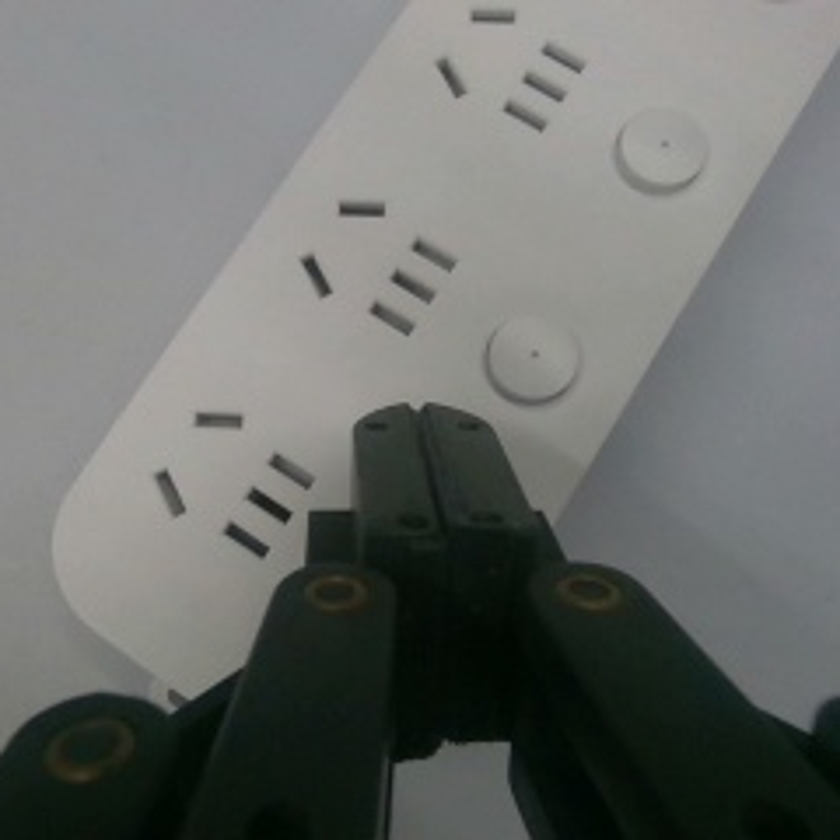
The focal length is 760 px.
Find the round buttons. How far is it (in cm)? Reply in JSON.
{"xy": [537, 362], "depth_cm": 11.9}
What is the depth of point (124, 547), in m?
0.118
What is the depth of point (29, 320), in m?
0.156
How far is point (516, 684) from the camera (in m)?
0.072
